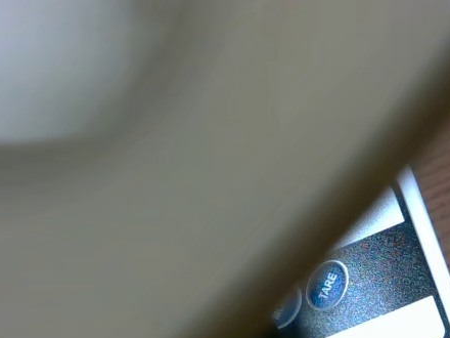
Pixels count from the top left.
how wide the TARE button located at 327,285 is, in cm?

roughly 1.1 cm

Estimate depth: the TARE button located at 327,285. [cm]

roughly 9.4 cm

